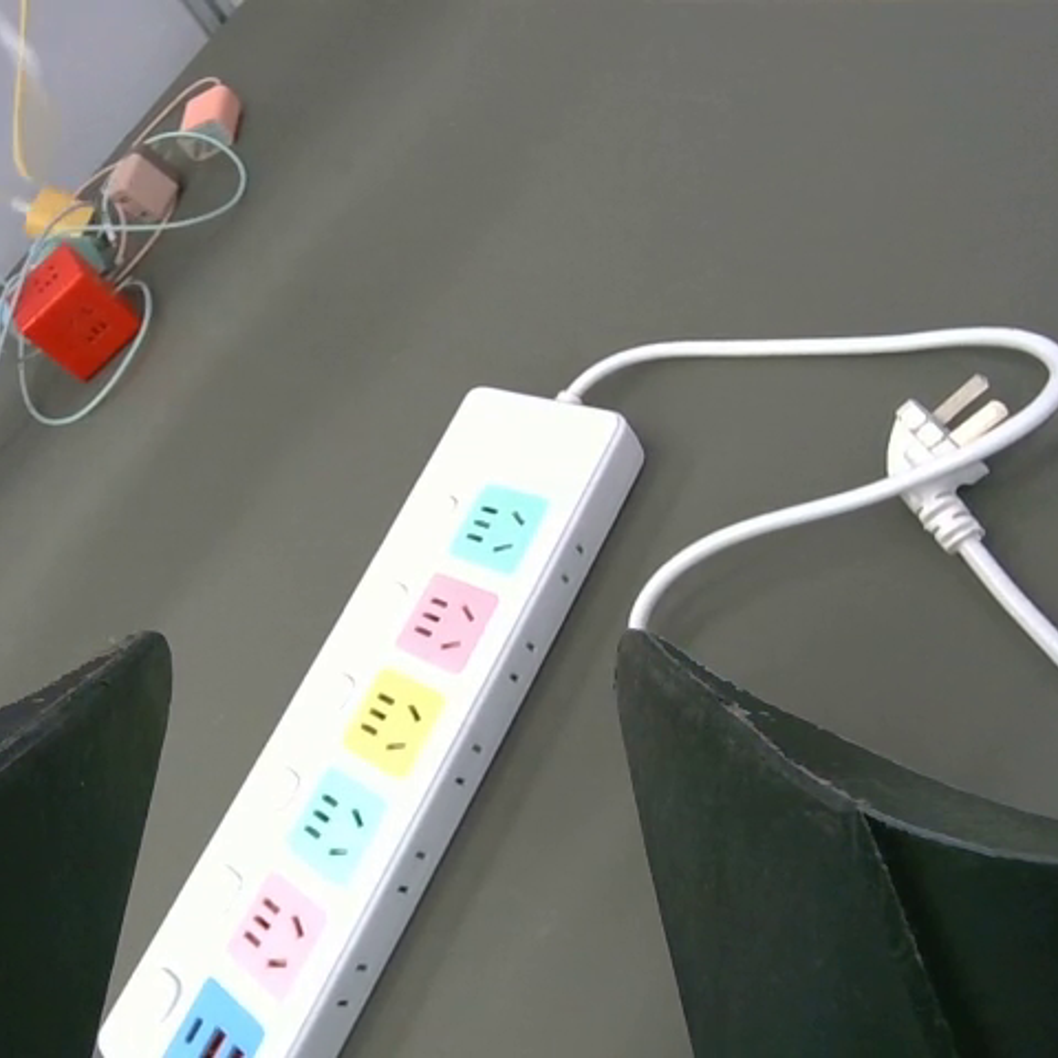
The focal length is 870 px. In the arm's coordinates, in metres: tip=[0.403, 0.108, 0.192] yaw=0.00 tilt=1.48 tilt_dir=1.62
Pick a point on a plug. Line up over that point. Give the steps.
Plug: pixel (926, 435)
Spot straight below the gripper: (647, 870)
Offset right in the image ~ 0.116 m
Offset up in the image ~ 0.114 m
Image right, in the arm's axes = (cos(yaw), sin(yaw)) = (cos(0.00), sin(0.00)) = (1.000, 0.000)
Image up, in the arm's axes = (-sin(yaw), cos(yaw)) = (0.000, 1.000)
Move = offset right * image right + offset up * image up = 0.116 * (1.000, 0.000) + 0.114 * (0.000, 1.000) = (0.116, 0.114) m
Target = tip + move = (0.403, 0.108) + (0.116, 0.114) = (0.519, 0.222) m
Distance to move = sqrt(0.116**2 + 0.114**2) = 0.163 m
Lined up to begin with (within 0.02 m)? 0.163 >= 0.02, so no
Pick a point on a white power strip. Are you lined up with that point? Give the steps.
White power strip: pixel (274, 942)
Spot straight below the gripper: (647, 870)
Offset right in the image ~ -0.127 m
Offset up in the image ~ -0.016 m
Image right, in the arm's axes = (cos(yaw), sin(yaw)) = (cos(0.00), sin(0.00)) = (1.000, 0.000)
Image up, in the arm's axes = (-sin(yaw), cos(yaw)) = (0.000, 1.000)
Move = offset right * image right + offset up * image up = -0.127 * (1.000, 0.000) + (-0.016) * (0.000, 1.000) = (-0.127, -0.016) m
Target = tip + move = (0.403, 0.108) + (-0.127, -0.016) = (0.276, 0.092) m
Distance to move = sqrt((-0.127)**2 + (-0.016)**2) = 0.128 m
Lined up (within 0.02 m)? 0.128 >= 0.02, so no
